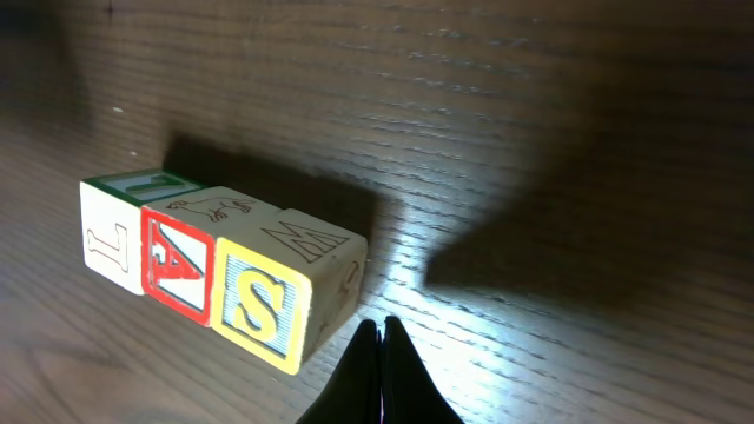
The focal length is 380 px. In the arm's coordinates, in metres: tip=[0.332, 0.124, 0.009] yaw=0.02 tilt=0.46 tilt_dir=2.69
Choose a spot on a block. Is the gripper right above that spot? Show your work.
Block: at (116, 193)
Spot straight below the gripper: (402, 312)
Error right in the image ≈ -0.079 m
Error up in the image ≈ 0.035 m
Image right, in the arm's axes = (cos(yaw), sin(yaw)) = (cos(0.02), sin(0.02)) = (1.000, 0.020)
Image up, in the arm's axes = (-sin(yaw), cos(yaw)) = (-0.020, 1.000)
Move = error right × image right + error up × image up = -0.079 × (1.000, 0.020) + 0.035 × (-0.020, 1.000) = (-0.080, 0.033) m
Goal = tip + move = (0.332, 0.124) + (-0.080, 0.033) = (0.252, 0.157) m
Length of the move = √((-0.080)² + 0.033²) = 0.087 m
Lined up (within 0.02 m)? 0.087 ≥ 0.02, so no
